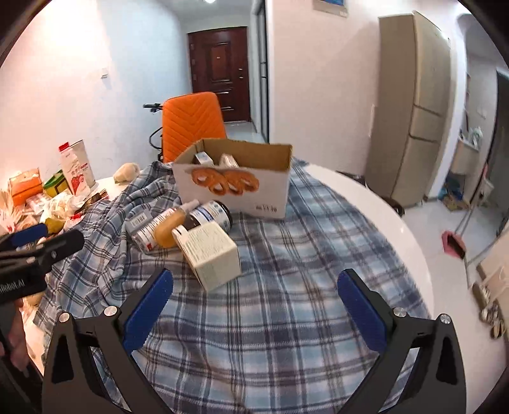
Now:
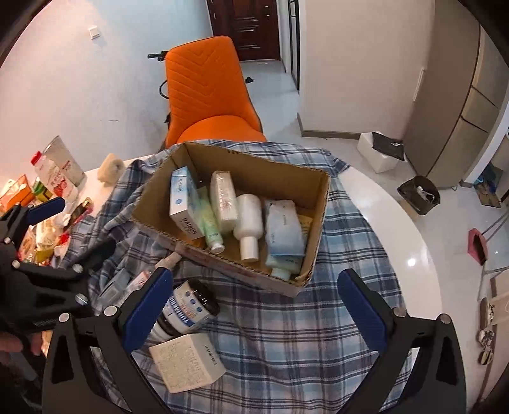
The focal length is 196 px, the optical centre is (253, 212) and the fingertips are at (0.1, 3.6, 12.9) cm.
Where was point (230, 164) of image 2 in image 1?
[232, 152]
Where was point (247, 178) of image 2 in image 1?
[244, 159]
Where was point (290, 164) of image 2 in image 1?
[272, 143]
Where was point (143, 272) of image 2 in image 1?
[170, 208]
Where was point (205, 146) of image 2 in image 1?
[217, 139]
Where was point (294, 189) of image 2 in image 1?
[274, 161]
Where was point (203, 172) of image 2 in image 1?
[213, 157]
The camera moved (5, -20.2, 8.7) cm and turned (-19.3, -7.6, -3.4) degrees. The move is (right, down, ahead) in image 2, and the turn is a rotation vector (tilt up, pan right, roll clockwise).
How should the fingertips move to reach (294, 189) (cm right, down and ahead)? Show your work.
Same point in image 1: (274, 161)
Lens distortion: small
Corrected for the turn = (274, 161) rotated by (19.3, 7.6, 3.4) degrees = (313, 80)
Shift in y = 80 − 189 = -109 px
Pixels from centre = 80 − 212 = -132 px
Depth = (focal length × move down − pixels from centre × move ahead) ÷ shift = (196 × (-20.2) − (-132) × 8.7) ÷ (-109) = (-3959.2 − (-1148.4)) ÷ (-109) = -2810.8 ÷ (-109) = 25.8 cm
Right of the camera = (x − centre x) × depth ÷ focal length = (294 − 253) × 25.8 ÷ 196 = 5.4 cm
Down from the camera = (y − centre y) × depth ÷ focal length = (189 − 212) × 25.8 ÷ 196 = -3.0 cm
Offset = (right, down, depth) − fingertips = (5.4, -3.0, 25.8) − (0.1, 3.6, 12.9) = (5.3, -6.6, 12.9) cm
Between the fingers? no
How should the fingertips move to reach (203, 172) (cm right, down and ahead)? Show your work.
Same point in image 1: (213, 157)
Lens distortion: small
Corrected for the turn = (213, 157) rotated by (19.3, 7.6, 3.4) degrees = (241, 75)
Shift in y = 75 − 172 = -97 px
Pixels from centre = 75 − 212 = -137 px
Depth = (focal length × move down − pixels from centre × move ahead) ÷ shift = (196 × (-20.2) − (-137) × 8.7) ÷ (-97) = (-3959.2 − (-1191.9)) ÷ (-97) = -2767.3 ÷ (-97) = 28.5 cm
Right of the camera ≈ -7.6 cm
Down from the camera ≈ -6.2 cm
Offset = (right, down, depth) − fingertips = (-7.6, -6.2, 28.5) − (0.1, 3.6, 12.9) = (-7.7, -9.8, 15.6) cm
Between the fingers? no
